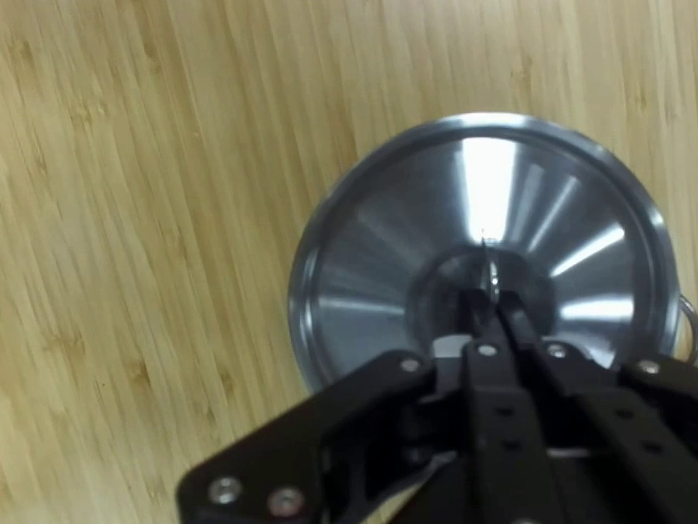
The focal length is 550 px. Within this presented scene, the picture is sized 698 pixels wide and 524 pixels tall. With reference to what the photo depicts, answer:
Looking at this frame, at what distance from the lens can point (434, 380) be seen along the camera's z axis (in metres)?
0.120

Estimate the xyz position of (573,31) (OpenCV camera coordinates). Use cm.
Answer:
(9.4, -9.7, 22.6)

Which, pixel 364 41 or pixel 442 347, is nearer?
pixel 442 347

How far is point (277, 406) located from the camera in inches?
10.44

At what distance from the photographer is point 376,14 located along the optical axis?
22.9 cm

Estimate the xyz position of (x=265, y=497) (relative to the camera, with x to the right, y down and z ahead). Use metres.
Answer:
(-0.013, 0.036, 0.086)

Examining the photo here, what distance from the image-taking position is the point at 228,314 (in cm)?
25.8

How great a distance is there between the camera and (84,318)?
0.859 ft

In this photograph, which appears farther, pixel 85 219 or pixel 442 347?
pixel 85 219

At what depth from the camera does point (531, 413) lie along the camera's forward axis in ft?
0.312

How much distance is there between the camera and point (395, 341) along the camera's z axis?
17.6cm

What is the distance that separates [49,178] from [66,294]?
0.052 m

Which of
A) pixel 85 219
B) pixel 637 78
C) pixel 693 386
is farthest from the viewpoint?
pixel 85 219

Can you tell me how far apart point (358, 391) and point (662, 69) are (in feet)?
0.674

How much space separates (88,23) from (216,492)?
8.59 inches

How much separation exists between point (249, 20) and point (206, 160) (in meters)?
0.061

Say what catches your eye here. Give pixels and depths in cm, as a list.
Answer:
- steel lid (386, 229): 16.9 cm

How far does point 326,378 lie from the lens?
0.593 ft
